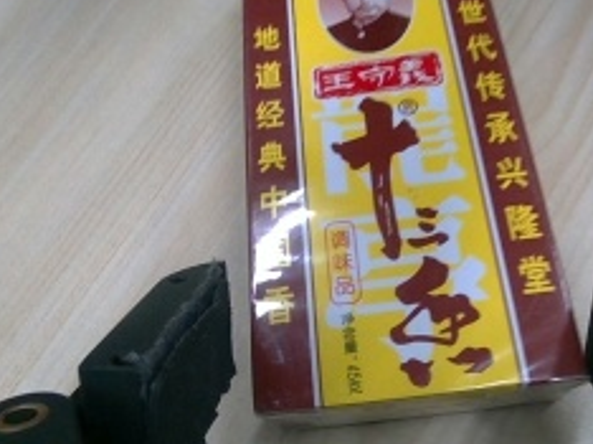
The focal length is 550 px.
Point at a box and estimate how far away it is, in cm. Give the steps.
Location: (396, 189)
Edge pixels: (249, 193), (538, 185)
Span in the image = sqrt((538 - 249)^2 + (193 - 185)^2) = 289 px
Physical span: about 5.7 cm
Distance = focal length * physical span / span in the image = 550 * 5.7 / 289 = 10.8 cm
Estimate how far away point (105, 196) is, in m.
0.142
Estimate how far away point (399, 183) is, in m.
0.109
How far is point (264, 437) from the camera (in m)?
0.117
